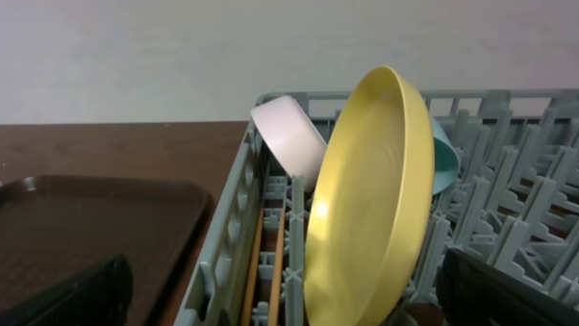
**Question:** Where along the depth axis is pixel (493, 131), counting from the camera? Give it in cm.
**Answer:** 45.8cm or so.

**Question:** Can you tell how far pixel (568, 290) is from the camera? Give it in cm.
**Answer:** That's 18.2cm.

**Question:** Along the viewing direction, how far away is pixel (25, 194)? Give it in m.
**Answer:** 0.413m, roughly.

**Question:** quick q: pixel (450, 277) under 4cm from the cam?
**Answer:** no

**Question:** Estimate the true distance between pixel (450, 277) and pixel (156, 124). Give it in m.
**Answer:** They're about 0.618m apart.

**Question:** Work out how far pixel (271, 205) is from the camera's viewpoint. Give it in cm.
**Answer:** I'd say 37.6cm.

